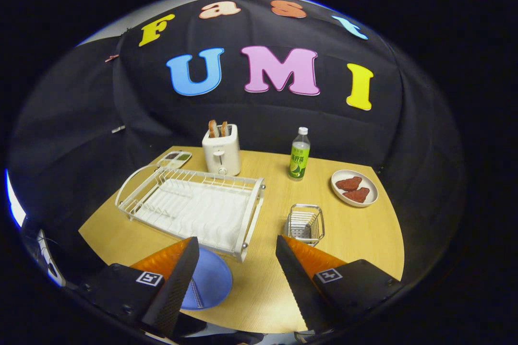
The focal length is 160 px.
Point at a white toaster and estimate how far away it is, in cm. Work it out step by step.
Pixel: (222, 148)
Opposite edges: (204, 153), (239, 148)
Apparent size = √((239 - 204)² + (153 - 148)²) = 35 px
Actual size ≈ 11.7 cm
Depth = focal length · actual size / apparent size = 160 · 11.7 / 35 = 53.5 cm
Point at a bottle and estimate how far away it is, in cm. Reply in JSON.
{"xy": [301, 145], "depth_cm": 45.5}
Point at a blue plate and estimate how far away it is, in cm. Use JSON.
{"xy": [209, 286], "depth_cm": 24.1}
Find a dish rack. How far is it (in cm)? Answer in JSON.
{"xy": [203, 205], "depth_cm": 45.3}
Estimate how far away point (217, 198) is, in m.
0.470
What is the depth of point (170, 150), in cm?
83.3
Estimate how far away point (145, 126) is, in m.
0.808
